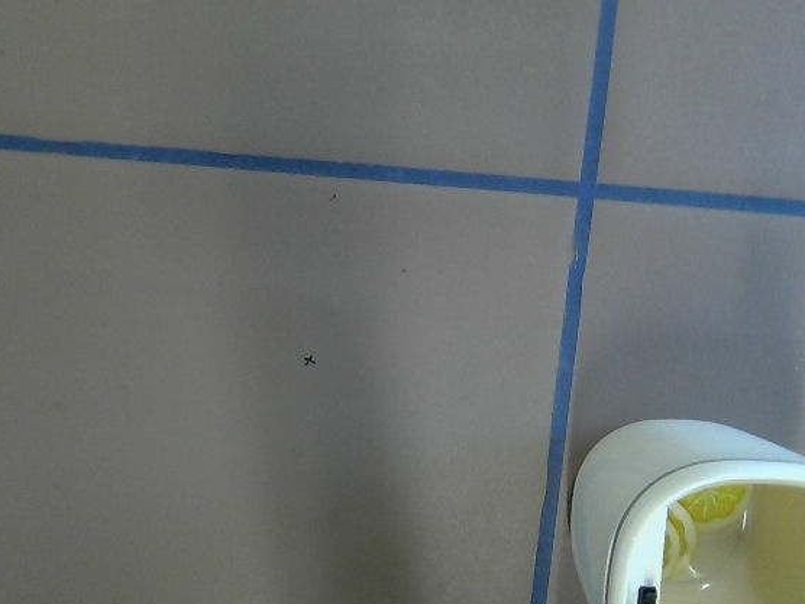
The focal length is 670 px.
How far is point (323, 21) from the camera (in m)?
0.417
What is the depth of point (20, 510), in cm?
45.7
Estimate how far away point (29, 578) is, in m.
0.462
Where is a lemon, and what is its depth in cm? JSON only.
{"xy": [715, 507], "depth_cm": 43.0}
